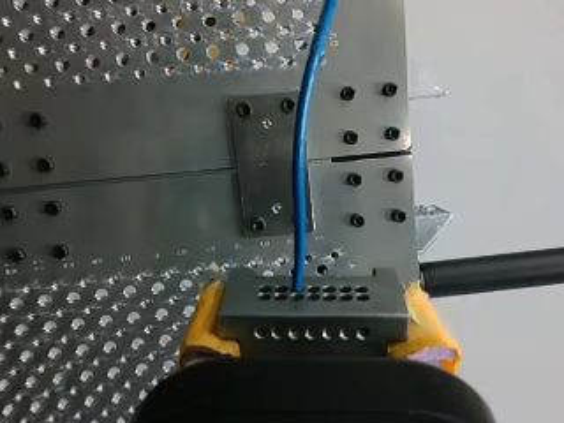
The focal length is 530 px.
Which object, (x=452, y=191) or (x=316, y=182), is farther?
(x=452, y=191)

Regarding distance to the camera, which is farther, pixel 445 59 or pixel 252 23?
pixel 445 59

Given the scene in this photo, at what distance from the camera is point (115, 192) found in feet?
1.24

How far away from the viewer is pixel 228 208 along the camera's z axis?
381 millimetres

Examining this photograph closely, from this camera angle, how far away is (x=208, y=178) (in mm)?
378

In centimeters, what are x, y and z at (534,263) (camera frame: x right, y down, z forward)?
(20.6, 4.2, 42.5)

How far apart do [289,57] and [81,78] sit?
5.57 inches

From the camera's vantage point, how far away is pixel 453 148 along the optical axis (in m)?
0.42

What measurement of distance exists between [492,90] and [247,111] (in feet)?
0.64

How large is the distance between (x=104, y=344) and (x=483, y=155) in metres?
0.32

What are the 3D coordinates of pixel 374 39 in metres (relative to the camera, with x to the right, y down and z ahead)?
(0.064, -0.118, 0.367)

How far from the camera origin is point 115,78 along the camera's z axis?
368 mm

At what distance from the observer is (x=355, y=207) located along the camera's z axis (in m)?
0.38

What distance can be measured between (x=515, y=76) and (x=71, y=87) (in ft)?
1.07

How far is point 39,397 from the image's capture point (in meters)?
0.40

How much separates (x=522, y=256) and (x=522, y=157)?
8.1 centimetres

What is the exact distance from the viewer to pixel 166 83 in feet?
1.21

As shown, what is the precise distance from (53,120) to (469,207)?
31.6cm

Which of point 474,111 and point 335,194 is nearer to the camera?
point 335,194

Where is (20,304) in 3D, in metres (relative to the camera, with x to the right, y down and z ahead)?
(-0.188, 0.067, 0.391)

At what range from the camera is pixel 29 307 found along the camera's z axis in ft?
1.27
